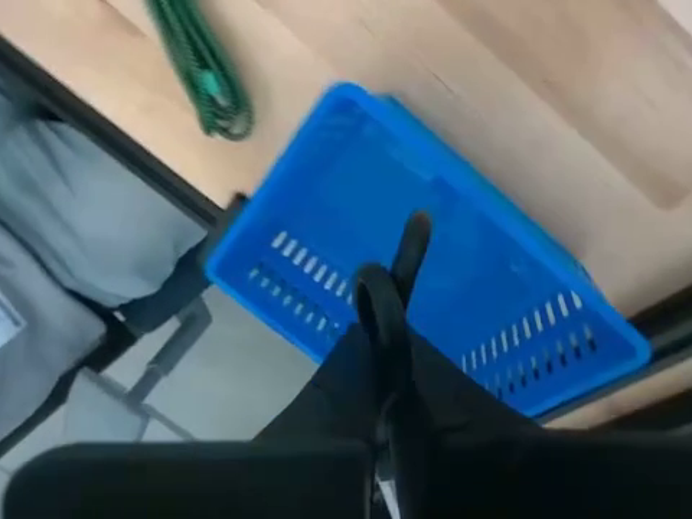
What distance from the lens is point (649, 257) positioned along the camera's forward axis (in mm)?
211

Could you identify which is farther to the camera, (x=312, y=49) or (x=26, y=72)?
(x=26, y=72)

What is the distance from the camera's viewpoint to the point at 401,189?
0.754ft

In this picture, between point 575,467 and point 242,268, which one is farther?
point 242,268

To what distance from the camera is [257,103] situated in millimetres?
226

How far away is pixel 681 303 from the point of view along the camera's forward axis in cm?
21.1

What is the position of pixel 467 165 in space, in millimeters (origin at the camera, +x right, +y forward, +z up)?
(54, 208, 42)

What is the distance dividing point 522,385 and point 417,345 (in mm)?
152

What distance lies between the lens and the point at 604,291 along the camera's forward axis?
22.7 cm

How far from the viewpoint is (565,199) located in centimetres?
20.8

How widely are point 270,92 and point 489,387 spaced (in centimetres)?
18.1

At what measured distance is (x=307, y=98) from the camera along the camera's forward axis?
21.7 centimetres

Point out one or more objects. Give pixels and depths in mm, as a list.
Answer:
- basket (493,312): 251 mm

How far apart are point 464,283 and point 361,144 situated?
91 mm

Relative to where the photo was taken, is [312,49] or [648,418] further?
[648,418]

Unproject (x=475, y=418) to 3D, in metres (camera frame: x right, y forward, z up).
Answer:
(0.017, 0.064, -0.022)

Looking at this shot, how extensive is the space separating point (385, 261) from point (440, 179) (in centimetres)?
5.5

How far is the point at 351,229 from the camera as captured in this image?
24.9 cm
